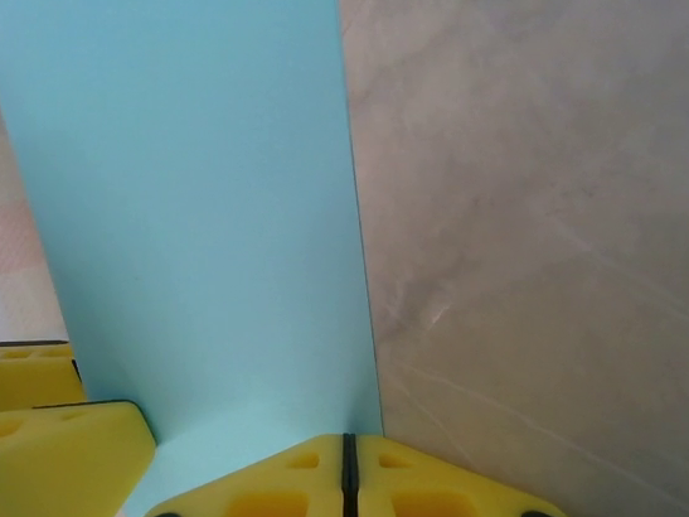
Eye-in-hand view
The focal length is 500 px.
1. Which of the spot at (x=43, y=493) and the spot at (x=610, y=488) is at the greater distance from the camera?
The spot at (x=43, y=493) is the more distant one.
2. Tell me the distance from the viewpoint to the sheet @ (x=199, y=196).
About 9.1 cm from the camera.
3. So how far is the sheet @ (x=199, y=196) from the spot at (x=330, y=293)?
~3.1 cm
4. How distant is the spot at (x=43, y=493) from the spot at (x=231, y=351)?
approx 4.4 cm
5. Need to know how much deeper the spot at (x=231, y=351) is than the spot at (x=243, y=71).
Roughly 2.1 cm.
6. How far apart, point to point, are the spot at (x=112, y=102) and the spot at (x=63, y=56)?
Around 1.5 cm, point to point.
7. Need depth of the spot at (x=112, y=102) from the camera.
Maybe 9.5 cm.
